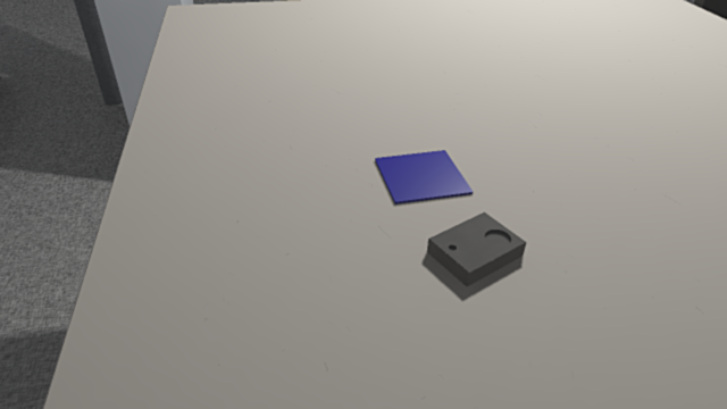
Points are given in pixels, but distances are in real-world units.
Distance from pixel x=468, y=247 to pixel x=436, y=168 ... 16.0 cm
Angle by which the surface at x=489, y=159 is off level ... 0 degrees
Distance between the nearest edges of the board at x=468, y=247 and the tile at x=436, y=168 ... 5.4 cm
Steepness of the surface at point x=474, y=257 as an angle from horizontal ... 0 degrees
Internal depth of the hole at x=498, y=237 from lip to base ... 0.4 cm
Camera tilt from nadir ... 53 degrees
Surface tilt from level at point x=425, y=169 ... 0 degrees
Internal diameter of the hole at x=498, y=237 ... 2.6 cm
